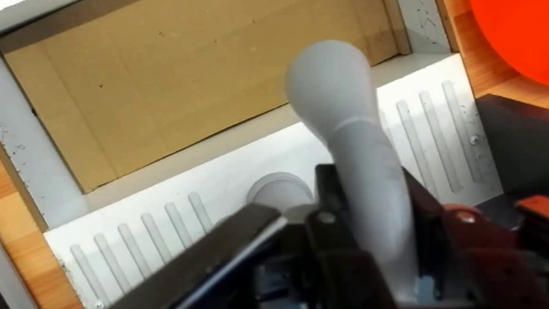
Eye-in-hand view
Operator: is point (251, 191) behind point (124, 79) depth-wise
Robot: No
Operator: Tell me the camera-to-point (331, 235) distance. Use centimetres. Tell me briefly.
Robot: Somewhere near 11.7 cm.
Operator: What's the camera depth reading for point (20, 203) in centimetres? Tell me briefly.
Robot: 34.0 cm or so.
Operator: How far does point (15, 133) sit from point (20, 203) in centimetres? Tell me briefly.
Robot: ~6.0 cm
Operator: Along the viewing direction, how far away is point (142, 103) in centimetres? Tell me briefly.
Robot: Around 42.2 cm.
